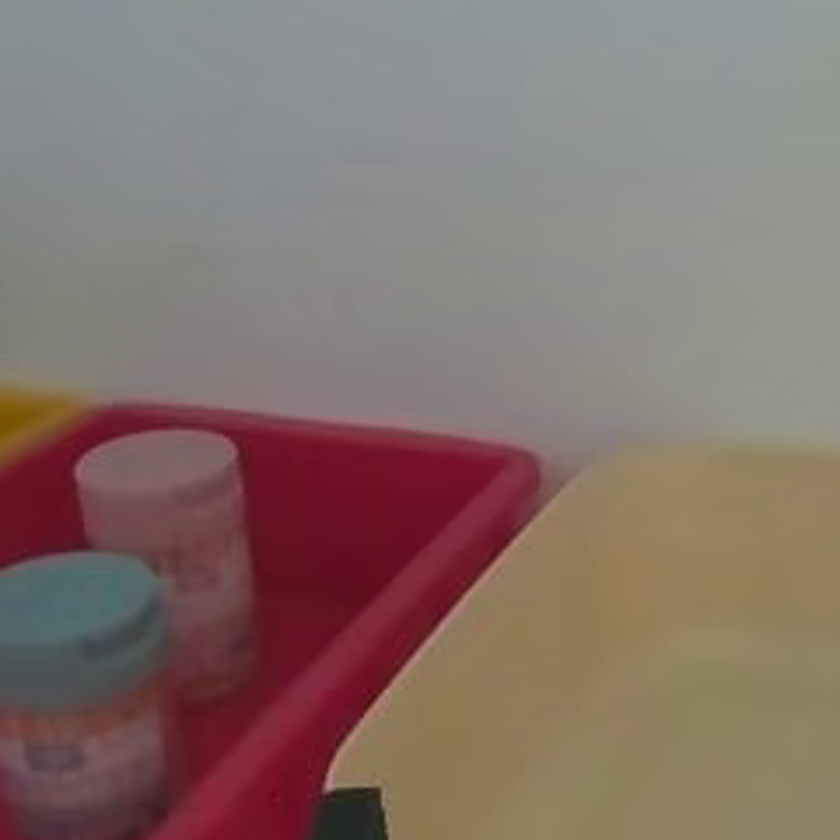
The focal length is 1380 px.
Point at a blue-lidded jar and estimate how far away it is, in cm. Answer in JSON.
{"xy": [61, 635], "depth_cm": 33.3}
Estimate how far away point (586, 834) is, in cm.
39.7
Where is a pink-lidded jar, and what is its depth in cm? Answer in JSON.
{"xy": [162, 495], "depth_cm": 41.5}
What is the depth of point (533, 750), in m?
0.405
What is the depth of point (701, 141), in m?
0.428
